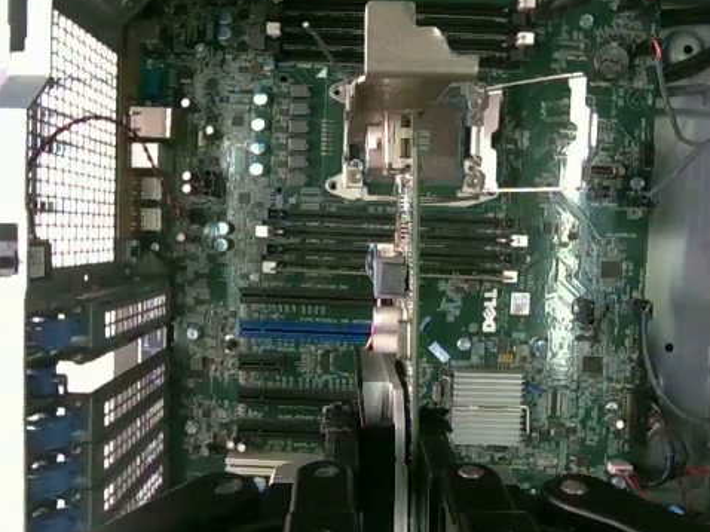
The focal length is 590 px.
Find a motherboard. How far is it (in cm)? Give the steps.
Position in the image: (533, 177)
Opposite edges: (135, 229), (645, 242)
Size in the image = sqrt((645 - 135)^2 + (242 - 229)^2) = 510 px
True size ≈ 30.2 cm
Distance = focal length * true size / size in the image = 590 * 30.2 / 510 = 34.9 cm
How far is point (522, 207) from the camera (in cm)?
34.9
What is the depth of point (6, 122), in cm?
20.4
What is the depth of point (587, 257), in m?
0.350
